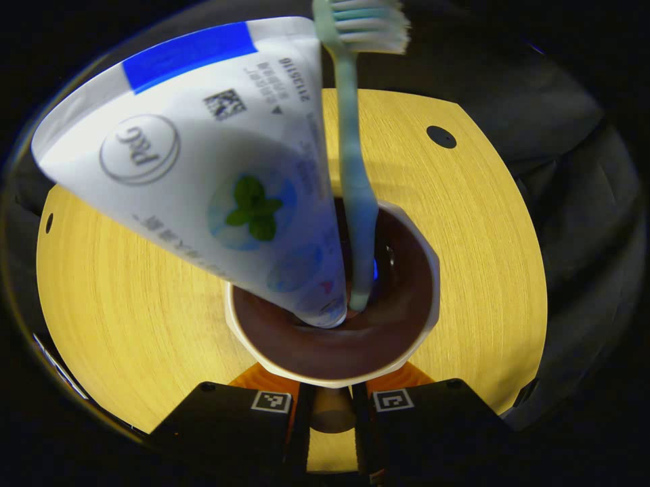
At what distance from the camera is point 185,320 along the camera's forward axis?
194 mm

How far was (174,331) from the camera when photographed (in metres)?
0.19

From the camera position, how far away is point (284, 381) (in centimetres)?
8.0

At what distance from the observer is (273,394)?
65mm

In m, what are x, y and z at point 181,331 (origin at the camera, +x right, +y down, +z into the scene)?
(-0.167, 0.113, 0.190)

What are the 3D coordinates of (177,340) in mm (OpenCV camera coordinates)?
(-175, 128, 187)

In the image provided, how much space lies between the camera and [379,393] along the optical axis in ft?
0.21

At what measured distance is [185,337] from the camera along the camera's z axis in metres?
0.19

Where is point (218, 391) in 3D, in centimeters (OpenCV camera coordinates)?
(-4.6, 7.0, 6.2)

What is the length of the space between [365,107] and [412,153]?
0.383ft

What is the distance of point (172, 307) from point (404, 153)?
37.3cm

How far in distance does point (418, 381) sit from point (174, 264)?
256 millimetres

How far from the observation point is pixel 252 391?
0.07 m

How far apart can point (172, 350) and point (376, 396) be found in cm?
25.1

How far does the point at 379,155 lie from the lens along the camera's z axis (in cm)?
26.3

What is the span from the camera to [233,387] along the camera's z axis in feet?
0.22
